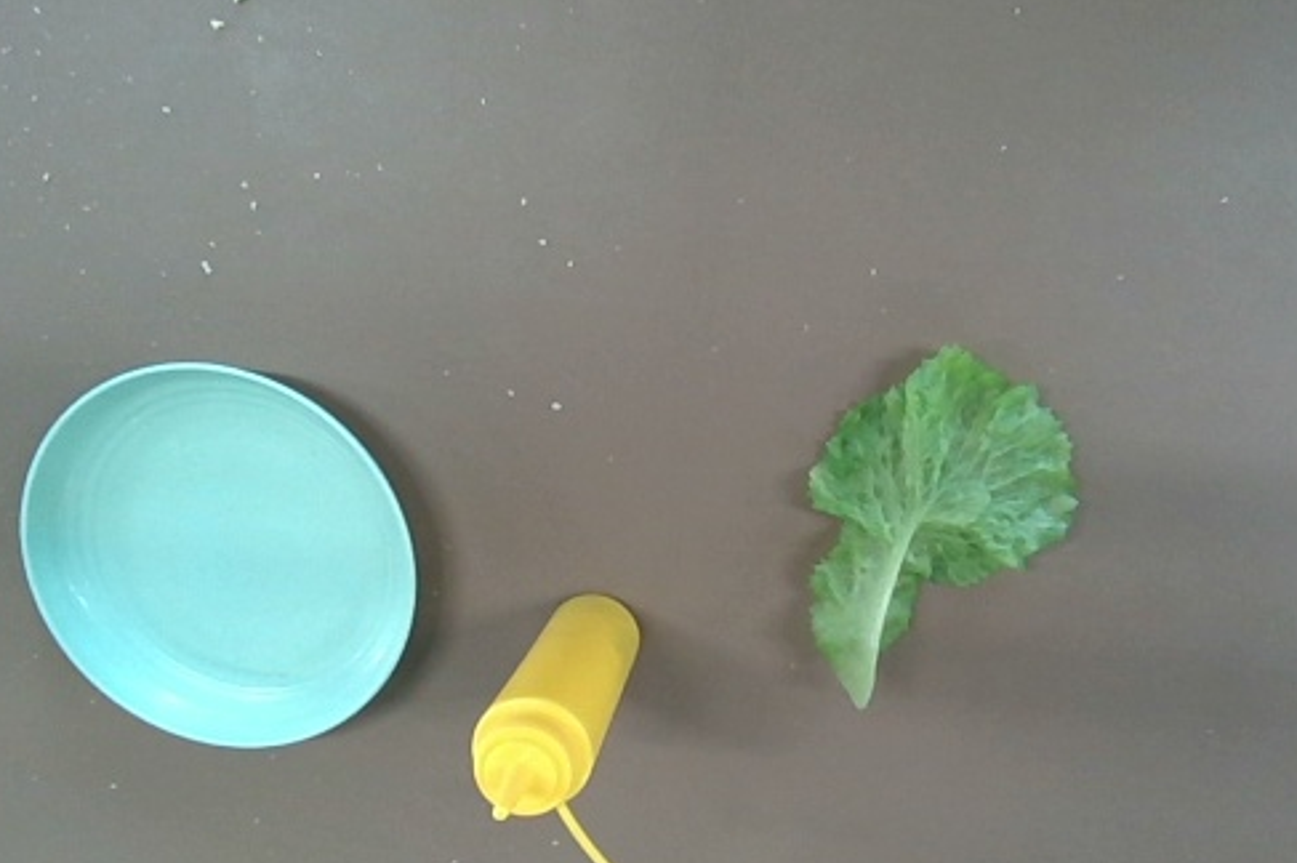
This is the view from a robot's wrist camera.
Cutting away the image from the bottom up, is the green lettuce leaf gone before the yellow squeeze bottle at (536,744)?
Answer: no
Turn this photo 90° to the right: does the yellow squeeze bottle at (536,744) end up above or below the green lettuce leaf?
Answer: above
If the arm was aimed at the yellow squeeze bottle at (536,744) but stopped at the green lettuce leaf, on which side of its target did it miss, right or left?
Answer: right
If the photo were rotated 180 degrees, which side would the mint-green plate at (217,552) end up on, right or left?
Answer: right
